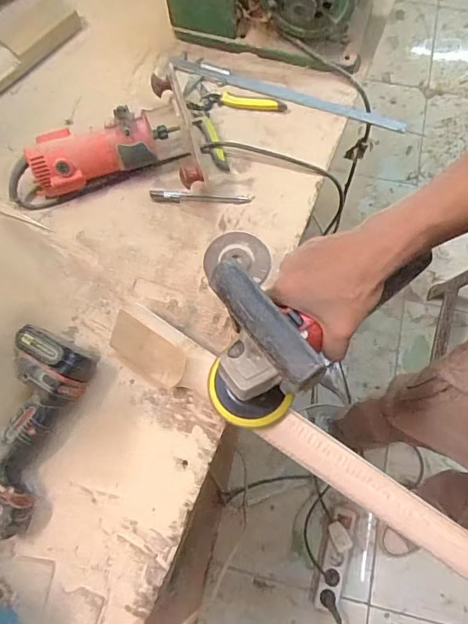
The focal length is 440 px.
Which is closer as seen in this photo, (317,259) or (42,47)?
(317,259)

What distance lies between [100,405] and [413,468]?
0.944 metres

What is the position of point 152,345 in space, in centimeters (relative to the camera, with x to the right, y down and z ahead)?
(-9.5, 3.9, 52.2)

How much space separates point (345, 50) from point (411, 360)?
0.862 metres

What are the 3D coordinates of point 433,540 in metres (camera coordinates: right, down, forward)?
(0.203, 0.231, 0.451)

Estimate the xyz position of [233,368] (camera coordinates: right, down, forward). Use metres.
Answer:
(0.000, 0.054, 0.424)

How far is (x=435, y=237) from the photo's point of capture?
355 mm

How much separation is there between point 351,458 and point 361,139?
0.538 m

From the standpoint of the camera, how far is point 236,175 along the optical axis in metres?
0.632

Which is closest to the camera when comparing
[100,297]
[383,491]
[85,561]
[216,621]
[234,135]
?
[383,491]

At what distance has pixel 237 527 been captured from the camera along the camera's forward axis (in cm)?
113.7

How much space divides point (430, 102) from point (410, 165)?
266 millimetres

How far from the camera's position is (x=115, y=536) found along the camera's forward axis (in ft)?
1.674

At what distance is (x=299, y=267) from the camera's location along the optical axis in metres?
0.411

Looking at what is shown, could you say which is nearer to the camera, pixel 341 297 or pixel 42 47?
pixel 341 297

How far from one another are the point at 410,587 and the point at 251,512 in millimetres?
419

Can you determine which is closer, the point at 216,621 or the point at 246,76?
the point at 246,76

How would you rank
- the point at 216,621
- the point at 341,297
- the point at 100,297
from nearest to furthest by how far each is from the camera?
the point at 341,297
the point at 100,297
the point at 216,621

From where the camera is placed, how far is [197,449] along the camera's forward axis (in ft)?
1.741

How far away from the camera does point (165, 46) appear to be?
2.295ft

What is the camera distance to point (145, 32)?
69.9cm

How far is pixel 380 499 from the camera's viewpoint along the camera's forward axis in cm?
45.5

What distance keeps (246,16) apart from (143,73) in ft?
0.607
